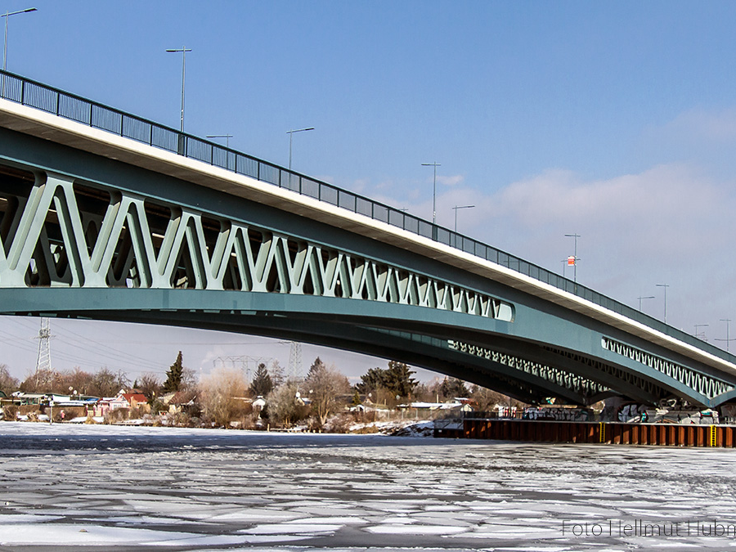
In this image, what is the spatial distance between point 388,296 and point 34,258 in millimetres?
17334

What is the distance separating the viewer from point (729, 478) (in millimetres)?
31224

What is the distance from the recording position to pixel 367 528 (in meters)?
14.2

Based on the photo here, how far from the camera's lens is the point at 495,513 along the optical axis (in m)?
17.0

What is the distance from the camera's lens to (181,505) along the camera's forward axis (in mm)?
16552

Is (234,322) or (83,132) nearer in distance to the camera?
(83,132)

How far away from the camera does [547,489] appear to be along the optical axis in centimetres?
2356

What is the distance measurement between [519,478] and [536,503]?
27.0 feet

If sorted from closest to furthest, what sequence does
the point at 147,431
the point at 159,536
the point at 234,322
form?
the point at 159,536, the point at 234,322, the point at 147,431

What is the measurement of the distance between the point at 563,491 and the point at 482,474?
19.5 feet

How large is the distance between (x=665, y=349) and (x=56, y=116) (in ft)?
180

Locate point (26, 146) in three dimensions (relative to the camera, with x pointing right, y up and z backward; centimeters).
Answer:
(-902, 341, -2454)

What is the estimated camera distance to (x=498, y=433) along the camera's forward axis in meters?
76.9

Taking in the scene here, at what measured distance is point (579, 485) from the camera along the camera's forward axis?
2556 cm

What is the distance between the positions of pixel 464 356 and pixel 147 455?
32321 millimetres

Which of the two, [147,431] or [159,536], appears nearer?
[159,536]

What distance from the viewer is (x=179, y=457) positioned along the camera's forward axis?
33071 millimetres

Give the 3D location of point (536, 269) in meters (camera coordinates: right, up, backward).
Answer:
(9.11, 0.35, -50.75)

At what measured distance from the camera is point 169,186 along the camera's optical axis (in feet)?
95.4

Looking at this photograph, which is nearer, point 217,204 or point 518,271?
point 217,204

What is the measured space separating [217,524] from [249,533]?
42.7 inches

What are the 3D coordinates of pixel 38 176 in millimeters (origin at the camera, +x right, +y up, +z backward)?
(-8842, 2680, -24964)

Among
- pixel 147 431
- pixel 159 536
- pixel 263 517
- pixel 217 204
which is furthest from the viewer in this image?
pixel 147 431
